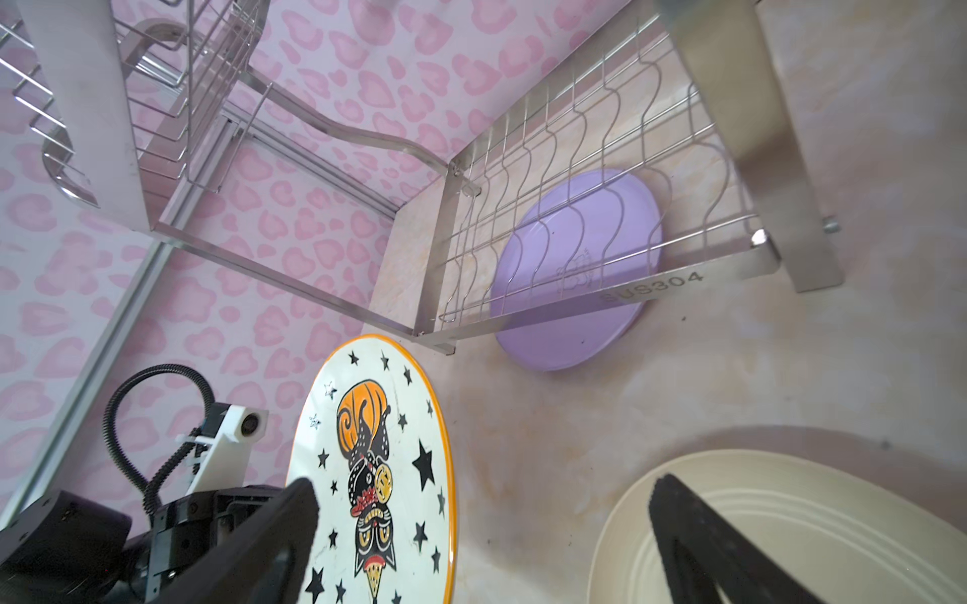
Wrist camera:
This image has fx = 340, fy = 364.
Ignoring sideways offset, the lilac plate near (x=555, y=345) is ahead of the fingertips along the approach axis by 217 mm.
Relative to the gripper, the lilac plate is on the right.
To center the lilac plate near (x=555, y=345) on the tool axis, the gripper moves 77 mm right and 96 mm down.
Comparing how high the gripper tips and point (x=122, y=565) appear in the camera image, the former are higher.
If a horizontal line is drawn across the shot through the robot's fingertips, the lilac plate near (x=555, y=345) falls above it.
